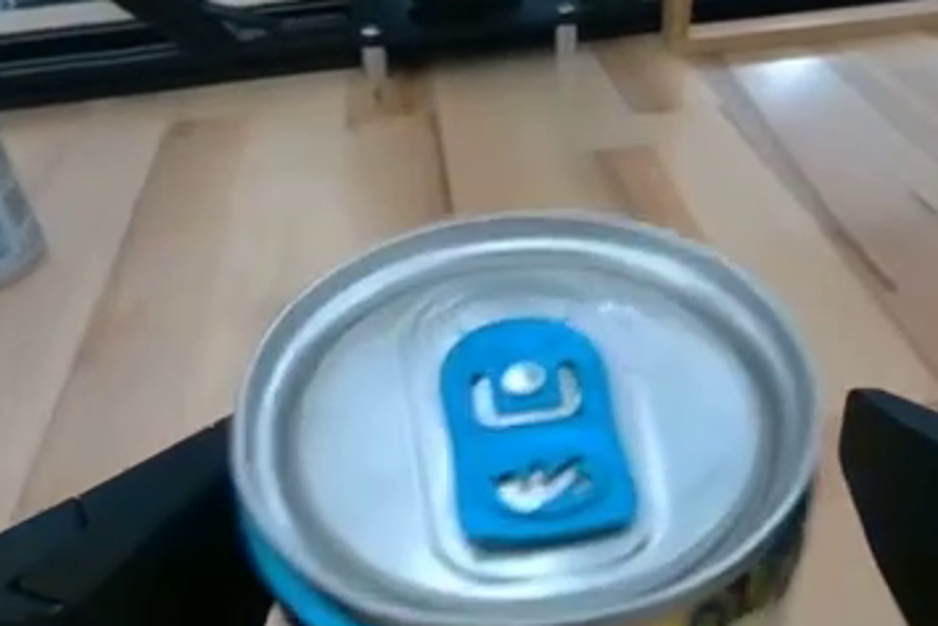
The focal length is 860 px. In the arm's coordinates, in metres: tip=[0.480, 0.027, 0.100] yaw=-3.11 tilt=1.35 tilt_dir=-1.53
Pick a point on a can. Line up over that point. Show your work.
Can: at (524, 450)
Spot straight below the gripper: (583, 419)
Gap right in the image ≈ -0.008 m
Gap up in the image ≈ -0.026 m
Image right, in the arm's axes = (cos(yaw), sin(yaw)) = (cos(-3.11), sin(-3.11)) = (-1.000, -0.032)
Image up, in the arm's axes = (-sin(yaw), cos(yaw)) = (0.032, -1.000)
Move = gap right · image right + gap up · image up = -0.008 · (-1.000, -0.032) + (-0.026) · (0.032, -1.000) = (0.007, 0.026) m
New position = tip + move = (0.480, 0.027) + (0.007, 0.026) = (0.487, 0.053) m
Length of the move = √(0.007² + 0.026²) = 0.027 m
Lined up before the move (within 0.02 m)? 0.027 ≥ 0.02, so no
